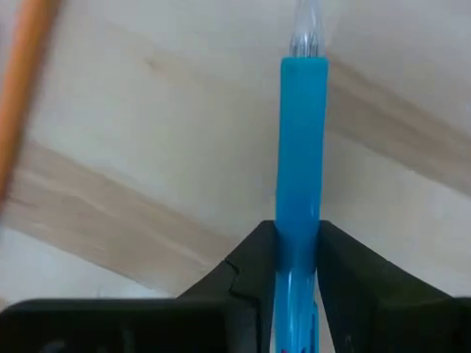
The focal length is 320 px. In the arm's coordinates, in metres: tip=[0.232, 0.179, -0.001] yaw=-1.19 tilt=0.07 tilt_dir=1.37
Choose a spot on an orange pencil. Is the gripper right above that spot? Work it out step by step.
Orange pencil: pixel (7, 128)
Where the gripper would land: (293, 232)
Error right in the image ≈ -0.103 m
Error up in the image ≈ 0.033 m
Image right, in the arm's axes = (cos(yaw), sin(yaw)) = (cos(-1.19), sin(-1.19)) = (0.372, -0.928)
Image up, in the arm's axes = (-sin(yaw), cos(yaw)) = (0.928, 0.372)
Move = error right × image right + error up × image up = -0.103 × (0.372, -0.928) + 0.033 × (0.928, 0.372) = (-0.008, 0.108) m
Target = tip + move = (0.232, 0.179) + (-0.008, 0.108) = (0.224, 0.287) m
Length of the move = √((-0.008)² + 0.108²) = 0.108 m
Lined up (within 0.02 m)? 0.108 ≥ 0.02, so no
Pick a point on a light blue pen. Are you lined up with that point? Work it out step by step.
Light blue pen: pixel (300, 167)
Where the gripper would land: (293, 232)
Error right in the image ≈ 0.001 m
Error up in the image ≈ 0.026 m
Image right, in the arm's axes = (cos(yaw), sin(yaw)) = (cos(-1.19), sin(-1.19)) = (0.372, -0.928)
Image up, in the arm's axes = (-sin(yaw), cos(yaw)) = (0.928, 0.372)
Move = error right × image right + error up × image up = 0.001 × (0.372, -0.928) + 0.026 × (0.928, 0.372) = (0.025, 0.009) m
Target = tip + move = (0.232, 0.179) + (0.025, 0.009) = (0.257, 0.188) m
Length of the move = √(0.025² + 0.009²) = 0.027 m
Lined up (within 0.02 m)? 0.027 ≥ 0.02, so no
